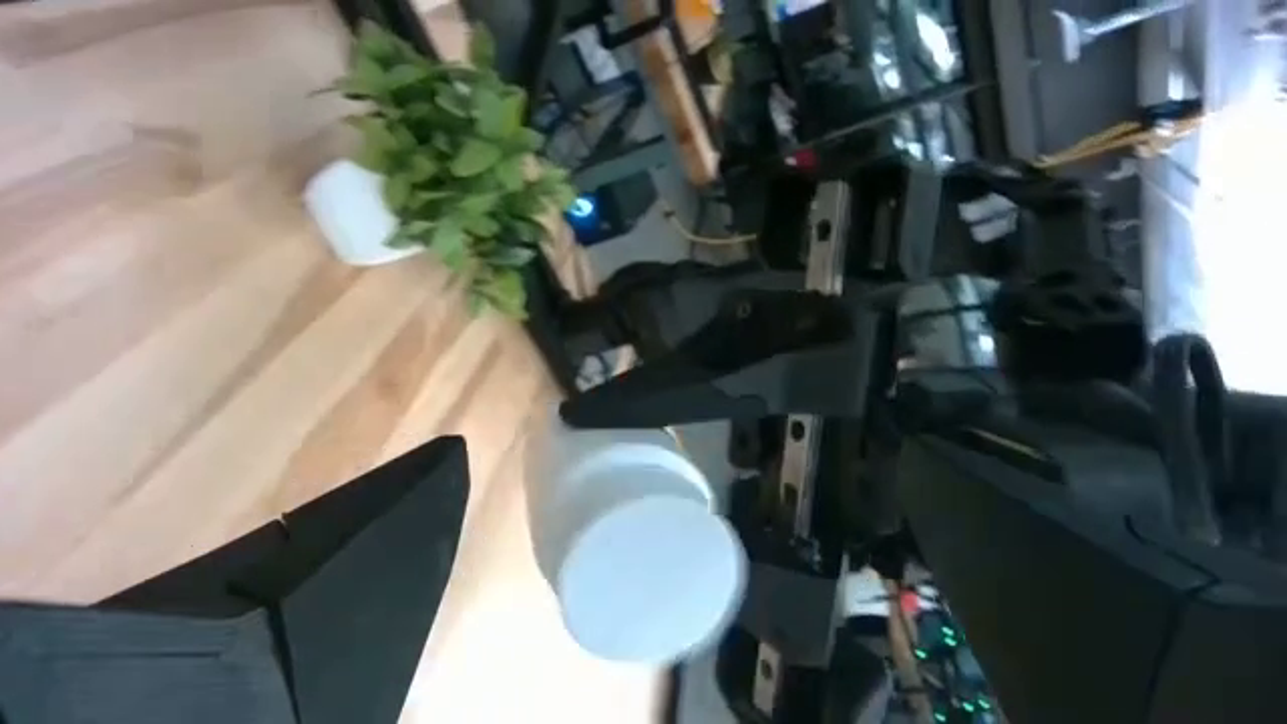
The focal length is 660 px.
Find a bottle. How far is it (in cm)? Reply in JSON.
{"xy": [636, 546], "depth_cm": 12.2}
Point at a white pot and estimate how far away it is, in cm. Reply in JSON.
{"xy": [354, 220], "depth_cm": 39.2}
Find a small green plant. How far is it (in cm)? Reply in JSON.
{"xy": [449, 141], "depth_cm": 33.9}
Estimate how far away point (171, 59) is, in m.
0.34
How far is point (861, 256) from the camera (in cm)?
19.4
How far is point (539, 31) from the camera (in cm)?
45.7
